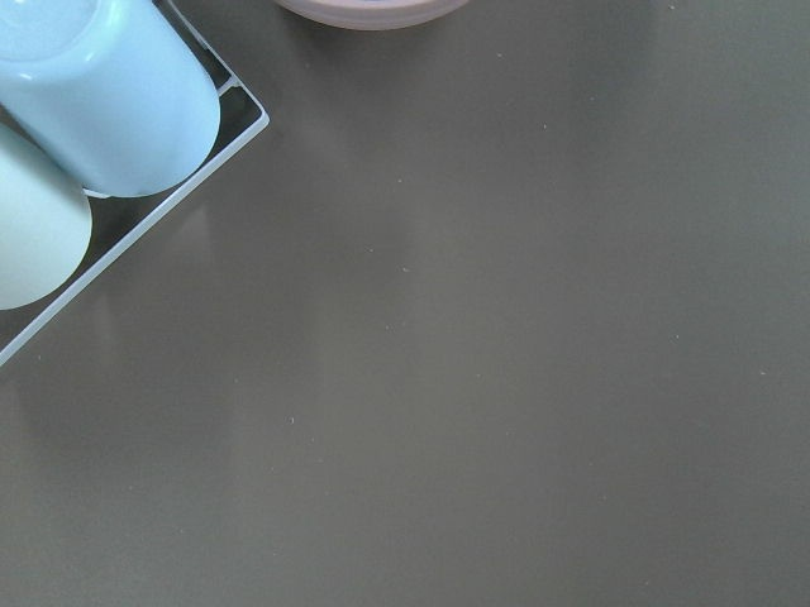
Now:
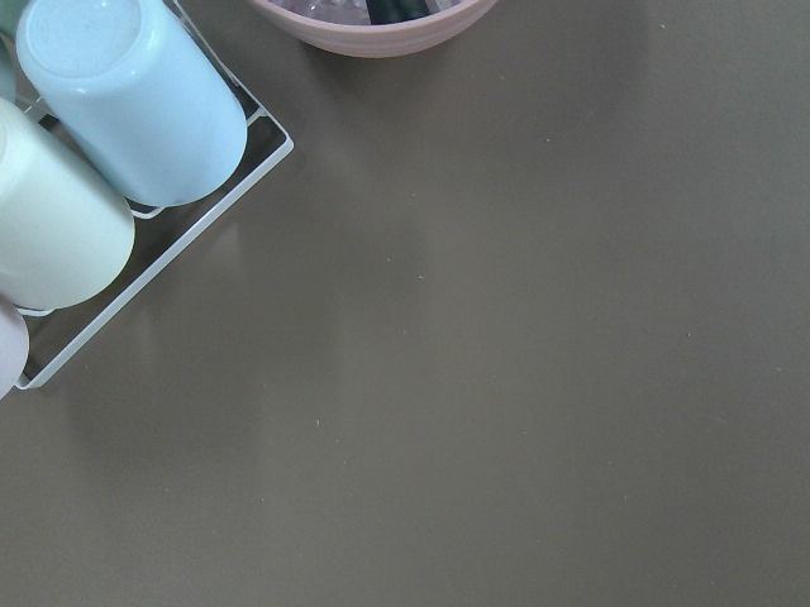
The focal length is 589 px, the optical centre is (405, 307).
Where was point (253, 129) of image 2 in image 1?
[225, 100]
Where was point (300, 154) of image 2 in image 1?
[276, 130]
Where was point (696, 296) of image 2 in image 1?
[686, 298]
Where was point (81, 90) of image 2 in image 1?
[27, 76]
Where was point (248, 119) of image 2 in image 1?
[219, 89]
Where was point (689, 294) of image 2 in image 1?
[679, 295]
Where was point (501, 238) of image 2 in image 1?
[491, 231]
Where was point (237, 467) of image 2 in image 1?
[206, 465]
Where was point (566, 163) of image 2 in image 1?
[562, 153]
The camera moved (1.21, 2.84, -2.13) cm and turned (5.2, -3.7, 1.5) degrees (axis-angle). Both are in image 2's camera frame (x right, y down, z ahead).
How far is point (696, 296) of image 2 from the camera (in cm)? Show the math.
In image 1: (686, 298)
Lens distortion: small
Corrected for the turn = (686, 298) rotated by (-5.2, 3.7, -1.5) degrees = (735, 344)
Disparity in y = 344 - 296 = 48 px
Pixels from centre = 344 - 307 = 37 px
Depth = (focal length * move down - pixels from centre * move ahead) / disparity = (589 * 2.84 - 37 * (-2.13)) / 48 = (1672.76 - (-78.81)) / 48 = 1751.57 / 48 = 36.5 cm
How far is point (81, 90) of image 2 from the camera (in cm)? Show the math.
In image 1: (27, 76)
Lens distortion: small
Corrected for the turn = (27, 76) rotated by (-5.2, 3.7, -1.5) degrees = (84, 152)
Disparity in y = 152 - 90 = 62 px
Pixels from centre = 152 - 307 = -155 px
Depth = (focal length * move down - pixels from centre * move ahead) / disparity = (589 * 2.84 - (-155) * (-2.13)) / 62 = (1672.76 - 330.15) / 62 = 1342.61 / 62 = 21.7 cm
